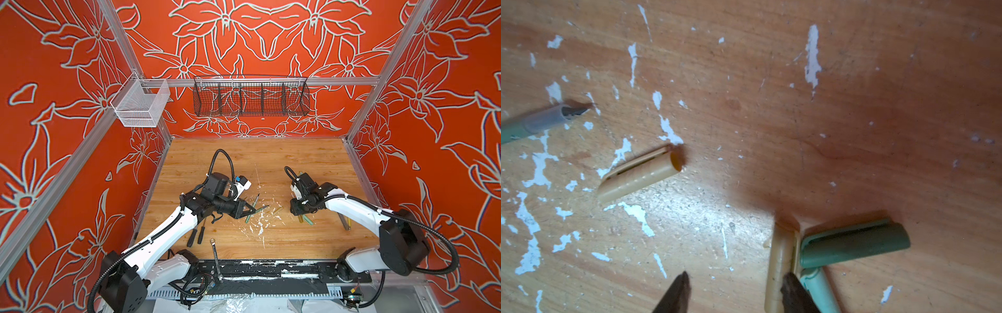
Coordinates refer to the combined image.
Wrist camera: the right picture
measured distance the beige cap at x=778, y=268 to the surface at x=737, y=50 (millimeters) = 122
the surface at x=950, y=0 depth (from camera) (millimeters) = 110
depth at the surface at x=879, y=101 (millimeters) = 120
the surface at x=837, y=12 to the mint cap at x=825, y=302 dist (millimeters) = 151
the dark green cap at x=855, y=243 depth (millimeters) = 124
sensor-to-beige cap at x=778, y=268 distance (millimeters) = 132
